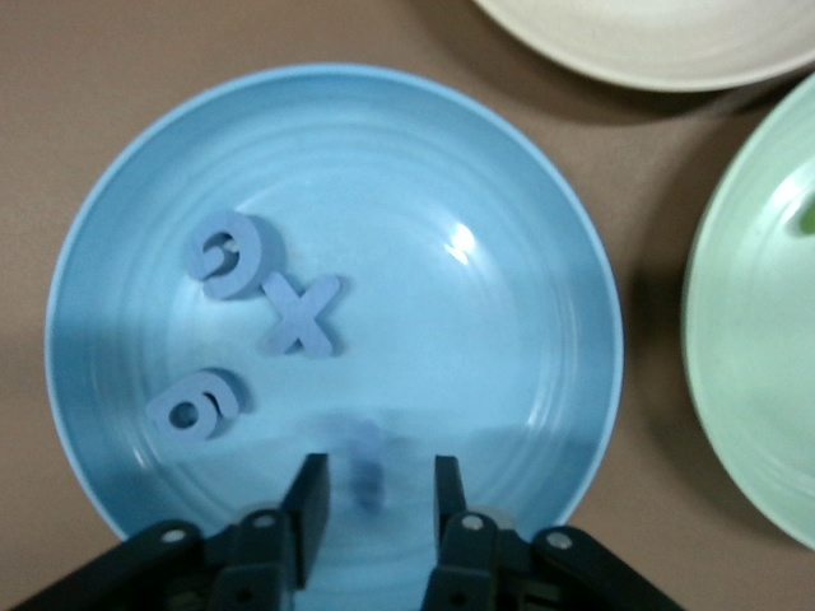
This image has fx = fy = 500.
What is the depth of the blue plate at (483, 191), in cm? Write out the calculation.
Actual size: about 19.2 cm
Opposite edges: (72, 224), (605, 447)
Size in pixels = sqrt((605 - 72)^2 + (447 - 224)^2) = 578 px
Depth = focal length * actual size / size in pixels = 500 * 19.2 / 578 = 16.6 cm
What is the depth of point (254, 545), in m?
0.107
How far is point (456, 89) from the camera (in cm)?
18.3
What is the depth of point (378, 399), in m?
0.192
